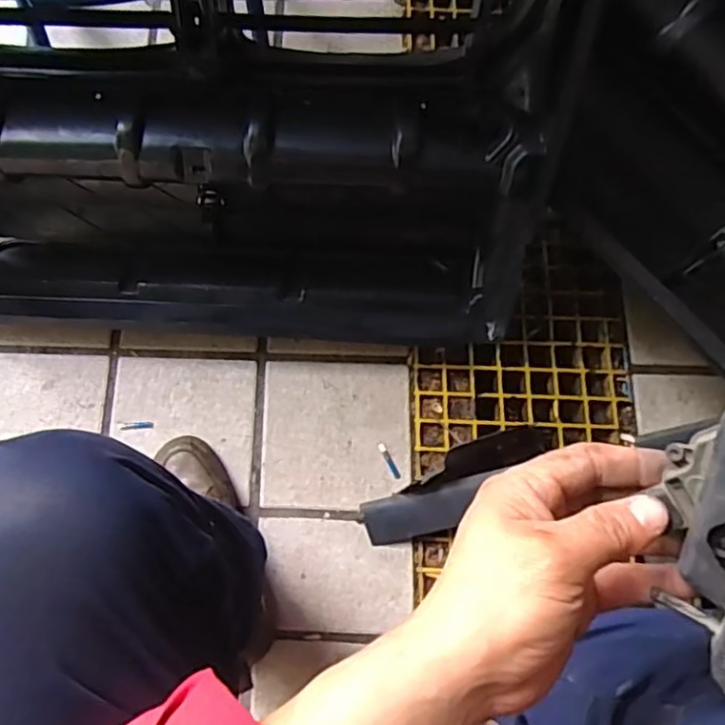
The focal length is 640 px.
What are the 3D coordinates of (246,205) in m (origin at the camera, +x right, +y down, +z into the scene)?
(-0.159, -0.212, 0.834)

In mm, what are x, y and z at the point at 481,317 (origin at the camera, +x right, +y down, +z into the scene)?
(158, -64, 901)

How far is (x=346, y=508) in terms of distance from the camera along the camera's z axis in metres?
0.850

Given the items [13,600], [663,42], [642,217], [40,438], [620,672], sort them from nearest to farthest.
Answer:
[13,600]
[40,438]
[620,672]
[663,42]
[642,217]

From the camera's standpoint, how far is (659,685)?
43.4 centimetres

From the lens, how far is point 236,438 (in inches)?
33.80

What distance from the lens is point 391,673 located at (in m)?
0.296

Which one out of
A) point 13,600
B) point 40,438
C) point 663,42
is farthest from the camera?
point 663,42

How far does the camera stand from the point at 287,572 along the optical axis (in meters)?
0.827

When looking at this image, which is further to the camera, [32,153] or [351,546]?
[351,546]

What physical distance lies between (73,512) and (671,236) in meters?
0.894

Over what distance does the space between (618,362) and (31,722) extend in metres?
0.847

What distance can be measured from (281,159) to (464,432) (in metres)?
0.439

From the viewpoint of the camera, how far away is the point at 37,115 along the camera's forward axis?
0.683m

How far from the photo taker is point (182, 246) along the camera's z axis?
33.00 inches

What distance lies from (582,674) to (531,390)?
1.504ft

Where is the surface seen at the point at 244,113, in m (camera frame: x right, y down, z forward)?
(-0.132, -0.275, 0.679)

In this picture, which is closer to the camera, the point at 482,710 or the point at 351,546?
the point at 482,710

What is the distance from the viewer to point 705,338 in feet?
2.544

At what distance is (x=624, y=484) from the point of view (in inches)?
13.65

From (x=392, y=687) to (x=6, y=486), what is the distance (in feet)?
0.679

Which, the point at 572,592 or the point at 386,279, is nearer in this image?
the point at 572,592

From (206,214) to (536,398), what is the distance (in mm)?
518
